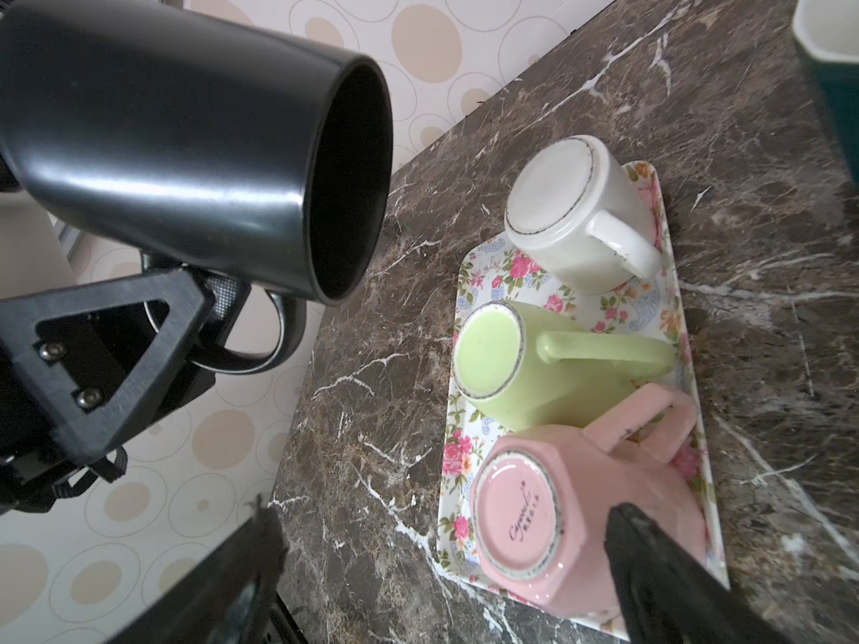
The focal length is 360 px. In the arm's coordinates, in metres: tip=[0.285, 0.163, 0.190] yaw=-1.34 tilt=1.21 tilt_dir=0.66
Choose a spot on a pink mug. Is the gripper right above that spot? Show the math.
Pink mug: pixel (557, 473)
Spot straight below the gripper: (582, 536)
Error right in the picture ~ -0.007 m
Error up in the picture ~ 0.021 m
Picture right, in the arm's axes = (cos(yaw), sin(yaw)) = (cos(-1.34), sin(-1.34)) = (0.229, -0.973)
Picture up, in the arm's axes = (-sin(yaw), cos(yaw)) = (0.973, 0.229)
Move = error right * picture right + error up * picture up = -0.007 * (0.229, -0.973) + 0.021 * (0.973, 0.229) = (0.019, 0.012) m
Target = tip + move = (0.285, 0.163) + (0.019, 0.012) = (0.304, 0.175) m
Distance to move = sqrt(0.019**2 + 0.012**2) = 0.022 m
Lined up (within 0.02 m)? 0.022 >= 0.02, so no
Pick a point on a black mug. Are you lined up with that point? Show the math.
Black mug: pixel (195, 135)
Spot straight below the gripper: (582, 536)
Error right in the picture ~ -0.010 m
Error up in the picture ~ 0.084 m
Picture right, in the arm's axes = (cos(yaw), sin(yaw)) = (cos(-1.34), sin(-1.34)) = (0.229, -0.973)
Picture up, in the arm's axes = (-sin(yaw), cos(yaw)) = (0.973, 0.229)
Move = error right * picture right + error up * picture up = -0.010 * (0.229, -0.973) + 0.084 * (0.973, 0.229) = (0.079, 0.029) m
Target = tip + move = (0.285, 0.163) + (0.079, 0.029) = (0.364, 0.192) m
Distance to move = sqrt(0.079**2 + 0.029**2) = 0.084 m
Lined up (within 0.02 m)? 0.084 >= 0.02, so no
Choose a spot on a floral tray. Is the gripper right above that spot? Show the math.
Floral tray: pixel (499, 273)
Spot straight below the gripper: (582, 536)
Error right in the picture ~ -0.108 m
Error up in the picture ~ 0.232 m
Picture right, in the arm's axes = (cos(yaw), sin(yaw)) = (cos(-1.34), sin(-1.34)) = (0.229, -0.973)
Picture up, in the arm's axes = (-sin(yaw), cos(yaw)) = (0.973, 0.229)
Move = error right * picture right + error up * picture up = -0.108 * (0.229, -0.973) + 0.232 * (0.973, 0.229) = (0.201, 0.158) m
Target = tip + move = (0.285, 0.163) + (0.201, 0.158) = (0.486, 0.321) m
Distance to move = sqrt(0.201**2 + 0.158**2) = 0.256 m
Lined up (within 0.02 m)? 0.256 >= 0.02, so no
